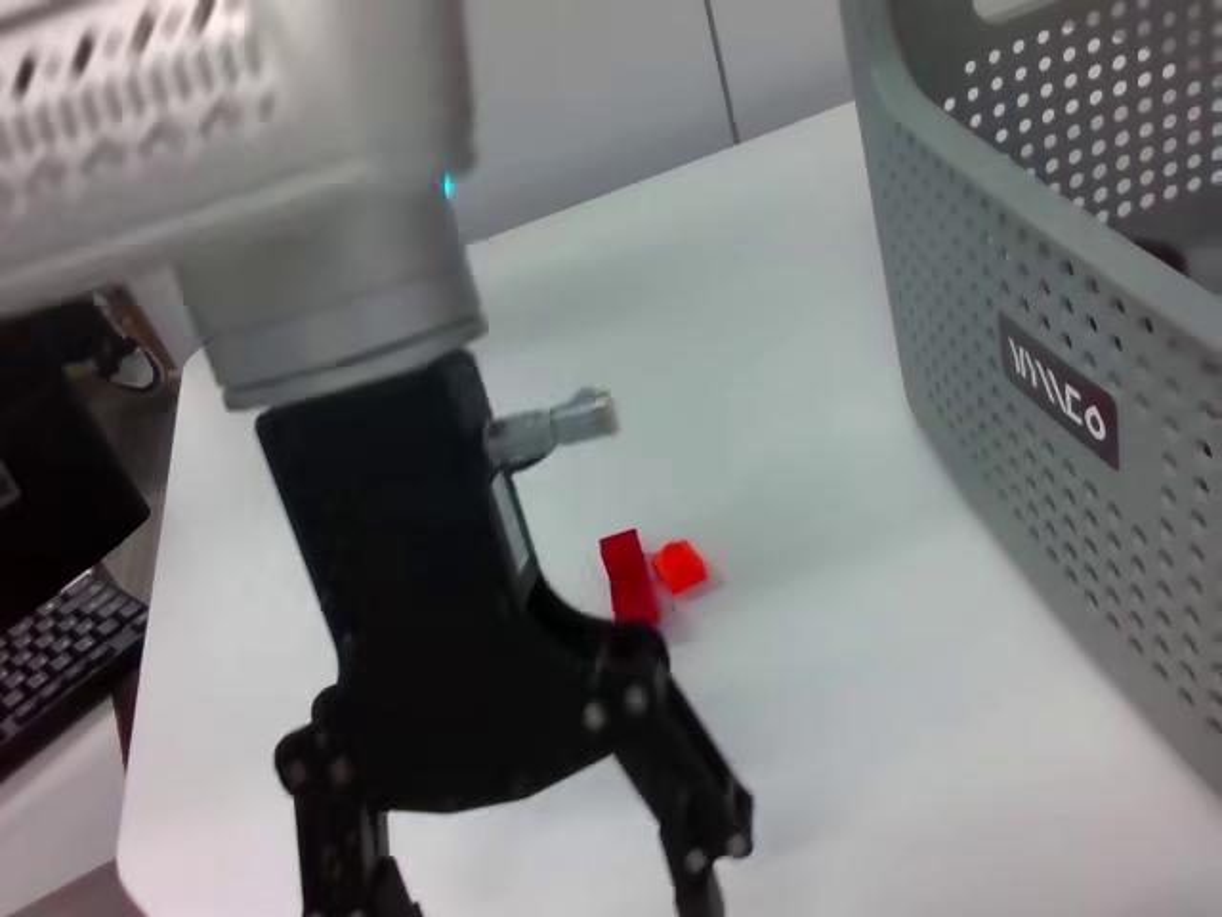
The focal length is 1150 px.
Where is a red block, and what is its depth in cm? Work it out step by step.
Location: (680, 568)
Opposite edges: (667, 545), (692, 588)
Apparent size = √((692 − 667)² + (588 − 545)²) = 50 px
Actual size ≈ 1.8 cm
Distance = focal length × actual size / apparent size = 1150 × 1.8 / 50 = 41.4 cm
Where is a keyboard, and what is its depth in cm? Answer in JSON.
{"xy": [69, 650], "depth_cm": 82.7}
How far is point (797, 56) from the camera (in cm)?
73.3
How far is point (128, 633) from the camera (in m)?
0.822
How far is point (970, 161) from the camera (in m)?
0.286
